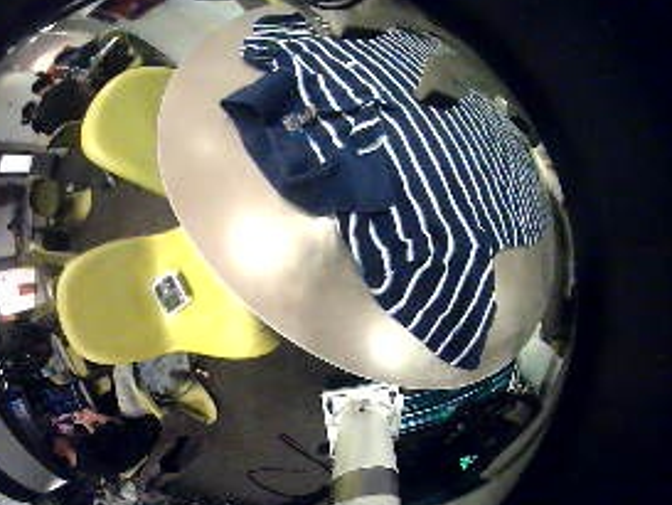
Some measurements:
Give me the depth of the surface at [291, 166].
The depth is 172 millimetres.

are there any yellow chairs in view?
yes, there are.

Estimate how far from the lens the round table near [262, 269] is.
Maybe 203 millimetres.

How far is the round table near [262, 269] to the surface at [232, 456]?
roughly 2057 millimetres

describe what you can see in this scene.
a fisheye view looks down on a pale round table with a navy and white striped shirt lying on it. yellow-green chairs stand beside the table on a dark floor, and one has a small square card with a black and white pattern on its seat. the background is a cluttered room, with part of a white and grey mechanical piece at the bottom.

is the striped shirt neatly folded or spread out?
it's loosely spread out and a bit rumpled, not neatly folded.

